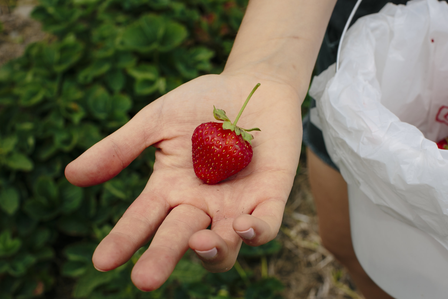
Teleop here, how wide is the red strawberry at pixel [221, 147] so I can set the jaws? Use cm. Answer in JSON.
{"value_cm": 3.8}
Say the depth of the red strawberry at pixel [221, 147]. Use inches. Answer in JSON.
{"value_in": 11.7}
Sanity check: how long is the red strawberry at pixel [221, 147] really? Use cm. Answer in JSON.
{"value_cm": 6.6}
